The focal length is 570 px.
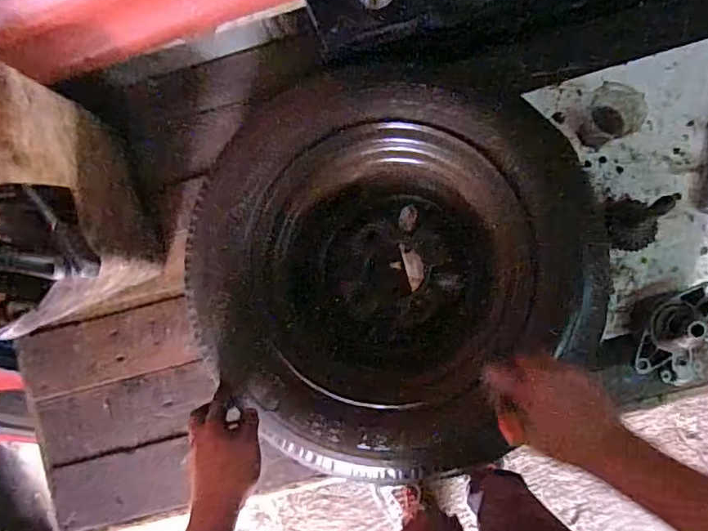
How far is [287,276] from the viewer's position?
71.4 centimetres

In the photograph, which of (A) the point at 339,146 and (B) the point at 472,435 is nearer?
(B) the point at 472,435

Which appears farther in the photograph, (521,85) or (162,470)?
(162,470)

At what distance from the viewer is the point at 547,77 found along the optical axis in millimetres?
771

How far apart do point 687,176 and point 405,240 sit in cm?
38.8

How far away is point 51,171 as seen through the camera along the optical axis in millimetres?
629

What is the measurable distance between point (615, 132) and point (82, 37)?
0.637 meters

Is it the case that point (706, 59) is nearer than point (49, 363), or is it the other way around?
point (706, 59)

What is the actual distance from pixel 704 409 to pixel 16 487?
1.689 meters

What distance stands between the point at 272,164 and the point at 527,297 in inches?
13.54

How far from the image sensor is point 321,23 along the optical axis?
2.165 feet

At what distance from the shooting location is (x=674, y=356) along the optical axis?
0.698 m

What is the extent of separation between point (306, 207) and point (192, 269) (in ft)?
0.516

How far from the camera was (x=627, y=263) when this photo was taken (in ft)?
2.415

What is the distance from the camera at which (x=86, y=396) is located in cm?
83.2

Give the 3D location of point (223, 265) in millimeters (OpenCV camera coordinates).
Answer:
(-153, 1, 697)

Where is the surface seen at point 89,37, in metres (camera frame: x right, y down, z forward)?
(-0.296, -0.257, 0.681)

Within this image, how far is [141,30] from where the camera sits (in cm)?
70.5

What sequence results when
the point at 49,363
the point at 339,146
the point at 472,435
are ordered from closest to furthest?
the point at 472,435, the point at 339,146, the point at 49,363

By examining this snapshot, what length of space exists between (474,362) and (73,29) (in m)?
0.582

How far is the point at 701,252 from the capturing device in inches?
28.22

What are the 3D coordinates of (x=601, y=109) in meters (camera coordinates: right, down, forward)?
(0.310, -0.195, 0.696)

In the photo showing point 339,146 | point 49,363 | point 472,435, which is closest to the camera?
point 472,435
